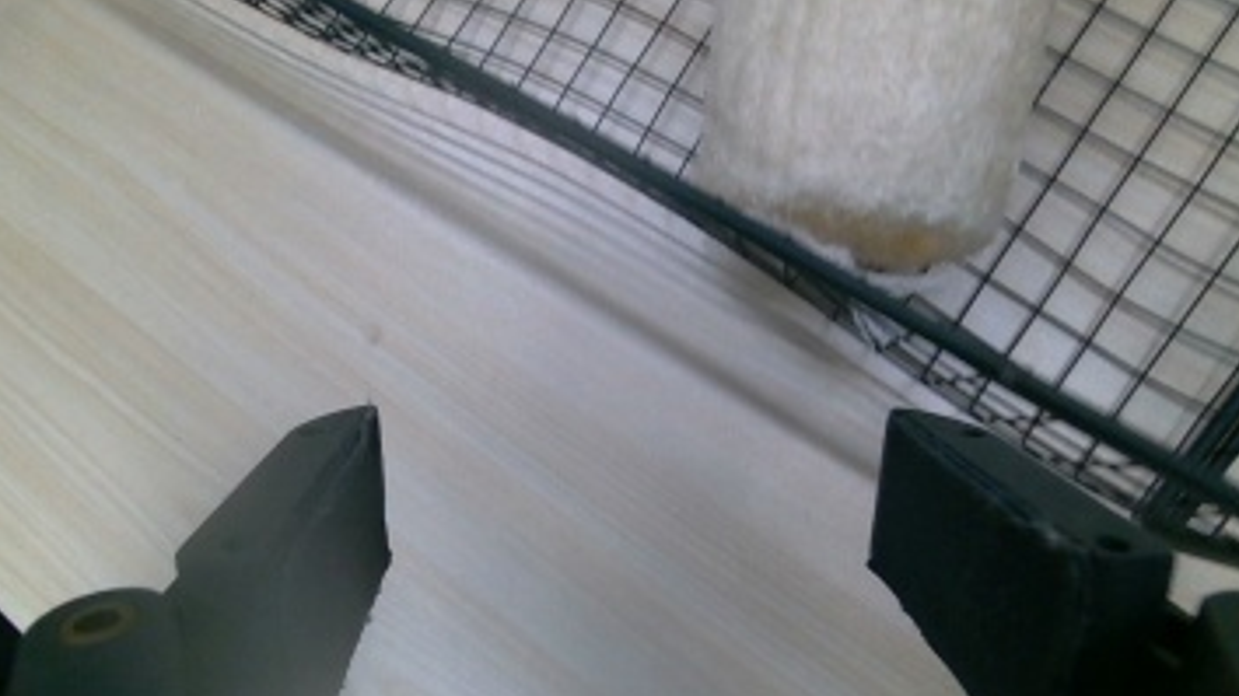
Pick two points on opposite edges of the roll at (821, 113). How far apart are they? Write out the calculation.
Actual size ≈ 5.8 cm
Edges: (703, 99), (1023, 138)
Size in the image = √((1023 - 703)² + (138 - 99)²) = 322 px
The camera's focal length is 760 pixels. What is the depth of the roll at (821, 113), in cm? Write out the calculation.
Distance = focal length · actual size / size in the image = 760 · 5.8 / 322 = 13.7 cm
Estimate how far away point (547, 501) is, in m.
0.204
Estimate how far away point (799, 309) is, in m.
0.189
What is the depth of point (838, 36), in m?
0.132
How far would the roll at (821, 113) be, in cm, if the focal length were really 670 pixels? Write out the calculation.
Distance = focal length · actual size / size in the image = 670 · 5.8 / 322 = 12.1 cm
